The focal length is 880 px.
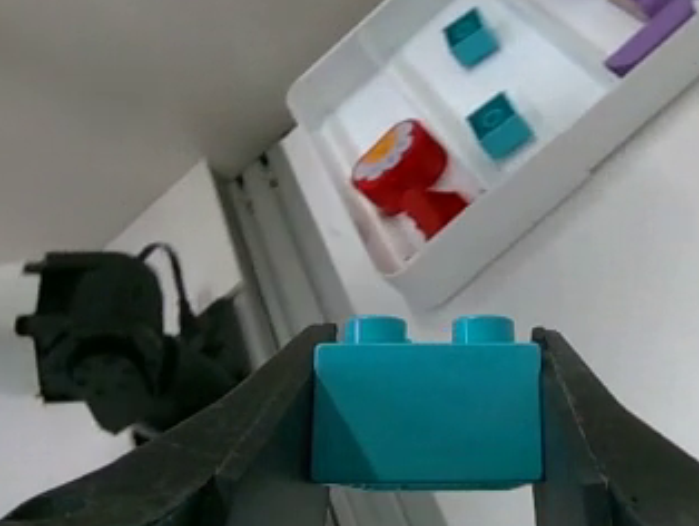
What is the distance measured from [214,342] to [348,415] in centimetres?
53.9

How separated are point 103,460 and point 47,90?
1.007 feet

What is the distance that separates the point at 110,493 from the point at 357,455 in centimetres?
4.4

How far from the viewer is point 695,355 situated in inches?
15.78

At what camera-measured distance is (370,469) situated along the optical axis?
11.9 centimetres

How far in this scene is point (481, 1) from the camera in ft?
2.214

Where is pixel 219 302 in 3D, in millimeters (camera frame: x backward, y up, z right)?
(-681, -29, -96)

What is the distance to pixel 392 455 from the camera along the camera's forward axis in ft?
0.389

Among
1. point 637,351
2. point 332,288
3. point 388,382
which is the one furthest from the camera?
point 332,288

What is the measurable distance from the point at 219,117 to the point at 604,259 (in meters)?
0.442

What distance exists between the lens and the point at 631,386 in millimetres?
415

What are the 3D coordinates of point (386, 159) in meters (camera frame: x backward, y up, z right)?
(-0.590, 0.070, 0.026)

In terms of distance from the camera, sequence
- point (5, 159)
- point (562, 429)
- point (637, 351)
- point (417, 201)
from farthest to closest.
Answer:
point (5, 159)
point (417, 201)
point (637, 351)
point (562, 429)

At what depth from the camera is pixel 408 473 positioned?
11.8 centimetres

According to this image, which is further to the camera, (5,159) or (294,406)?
(5,159)

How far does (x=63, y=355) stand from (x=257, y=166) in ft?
1.127

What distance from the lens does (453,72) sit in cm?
64.8

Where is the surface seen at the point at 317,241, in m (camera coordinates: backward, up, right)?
(-0.683, 0.017, -0.023)

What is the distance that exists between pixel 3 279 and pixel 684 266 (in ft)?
1.237

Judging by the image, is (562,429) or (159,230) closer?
(562,429)

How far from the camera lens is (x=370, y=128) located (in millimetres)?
682

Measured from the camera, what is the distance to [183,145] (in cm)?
81.3
